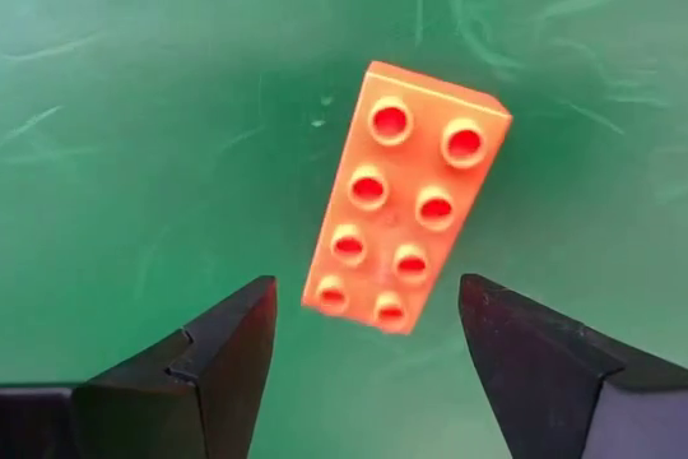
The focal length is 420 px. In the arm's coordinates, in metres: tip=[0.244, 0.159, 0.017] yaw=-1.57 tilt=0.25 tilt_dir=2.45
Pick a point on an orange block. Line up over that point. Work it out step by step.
Orange block: at (427, 126)
Going straight down, the gripper lands at: (379, 298)
Gap right in the picture ≈ 0.008 m
Gap up in the picture ≈ 0.045 m
Picture right, in the arm's axes = (cos(yaw), sin(yaw)) = (cos(-1.57), sin(-1.57)) = (0.001, -1.000)
Picture up, in the arm's axes = (-sin(yaw), cos(yaw)) = (1.000, 0.001)
Move = gap right × picture right + gap up × picture up = 0.008 × (0.001, -1.000) + 0.045 × (1.000, 0.001) = (0.045, -0.008) m
Target = tip + move = (0.244, 0.159) + (0.045, -0.008) = (0.289, 0.151) m
Length of the move = √(0.045² + (-0.008)²) = 0.046 m
Already lined up (within 0.02 m)? 0.046 ≥ 0.02, so no
